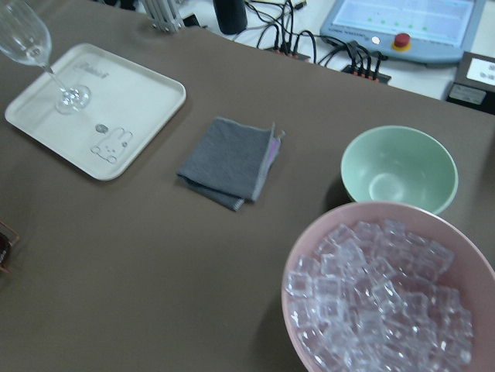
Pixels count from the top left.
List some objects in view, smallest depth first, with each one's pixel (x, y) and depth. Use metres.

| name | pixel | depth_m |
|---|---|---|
| clear ice cube | [311, 338] | 0.353 |
| pink bowl | [469, 273] | 0.357 |
| clear ice cube | [301, 312] | 0.360 |
| clear ice cube | [329, 309] | 0.369 |
| clear ice cube | [297, 284] | 0.369 |
| clear ice cube | [416, 306] | 0.370 |
| clear ice cube | [387, 298] | 0.374 |
| clear ice cube | [325, 287] | 0.376 |
| clear ice cube | [305, 263] | 0.381 |
| clear ice cube | [331, 264] | 0.388 |
| clear ice cube | [343, 232] | 0.404 |
| clear ice cube | [364, 231] | 0.405 |
| green bowl | [404, 164] | 0.491 |
| clear wine glass | [25, 38] | 0.532 |
| gray cloth | [230, 166] | 0.532 |
| white tray | [130, 102] | 0.632 |
| black box | [473, 87] | 0.639 |
| black power strip | [380, 77] | 0.736 |
| black power strip | [298, 56] | 0.777 |
| black cylinder | [231, 16] | 0.823 |

